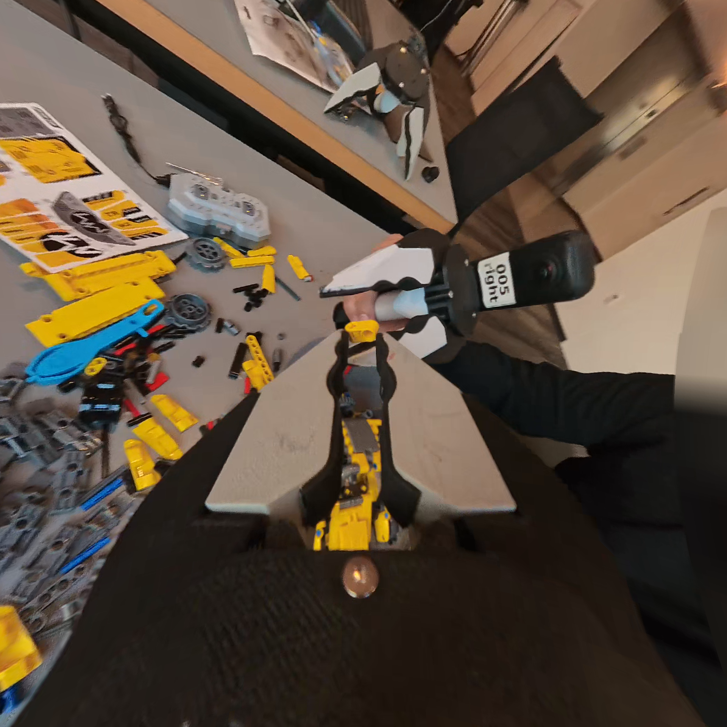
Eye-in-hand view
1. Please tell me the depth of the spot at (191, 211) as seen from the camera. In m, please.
0.314 metres
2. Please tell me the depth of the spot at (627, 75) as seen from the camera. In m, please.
4.294 metres
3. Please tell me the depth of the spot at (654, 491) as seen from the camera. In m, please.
0.330 metres
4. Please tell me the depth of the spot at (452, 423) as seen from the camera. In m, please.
0.084 metres
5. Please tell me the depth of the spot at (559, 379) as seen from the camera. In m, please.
0.448 metres
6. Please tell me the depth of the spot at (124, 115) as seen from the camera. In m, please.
0.360 metres
